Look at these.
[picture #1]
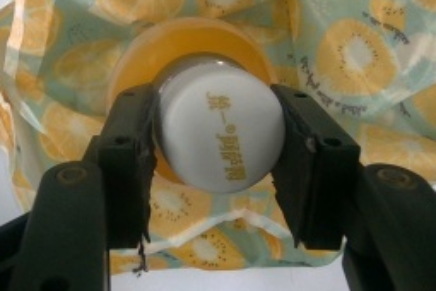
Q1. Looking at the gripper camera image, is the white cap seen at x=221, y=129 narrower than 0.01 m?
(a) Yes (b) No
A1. (b)

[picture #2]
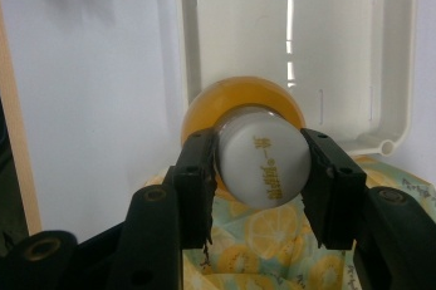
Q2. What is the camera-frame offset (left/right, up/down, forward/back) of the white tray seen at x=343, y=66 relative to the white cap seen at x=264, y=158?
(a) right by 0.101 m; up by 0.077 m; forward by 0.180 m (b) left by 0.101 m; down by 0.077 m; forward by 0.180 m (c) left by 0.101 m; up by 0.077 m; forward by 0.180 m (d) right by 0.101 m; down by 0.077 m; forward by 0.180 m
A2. (a)

